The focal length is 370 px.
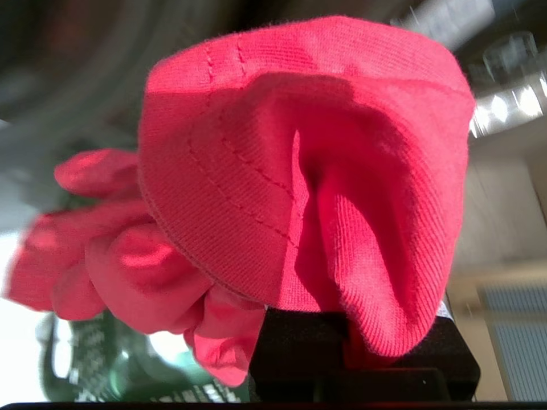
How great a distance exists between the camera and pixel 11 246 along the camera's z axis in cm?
67.4

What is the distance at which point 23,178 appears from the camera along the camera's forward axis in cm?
46.8

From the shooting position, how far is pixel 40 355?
649mm

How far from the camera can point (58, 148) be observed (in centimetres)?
42.1

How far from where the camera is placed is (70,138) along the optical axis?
411 mm

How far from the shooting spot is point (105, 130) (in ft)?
1.358

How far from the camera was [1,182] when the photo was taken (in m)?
0.465

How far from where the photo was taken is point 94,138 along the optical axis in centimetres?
42.0

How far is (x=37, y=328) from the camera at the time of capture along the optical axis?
659 mm
